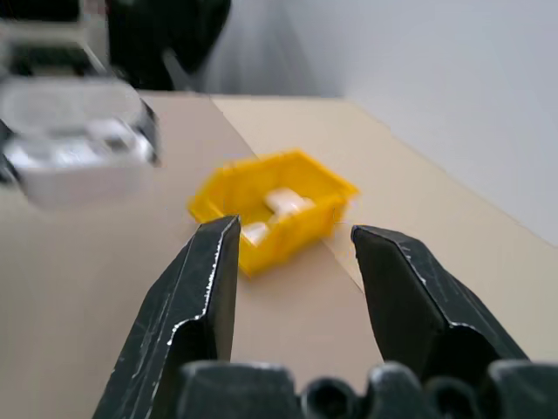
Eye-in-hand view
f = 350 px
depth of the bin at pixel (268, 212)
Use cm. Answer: about 45.4 centimetres
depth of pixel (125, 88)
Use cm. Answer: about 15.1 centimetres
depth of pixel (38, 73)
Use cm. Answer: about 16.9 centimetres
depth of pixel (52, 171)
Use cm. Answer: about 12.6 centimetres
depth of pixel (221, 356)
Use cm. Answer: about 6.6 centimetres
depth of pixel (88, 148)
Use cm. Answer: about 13.5 centimetres
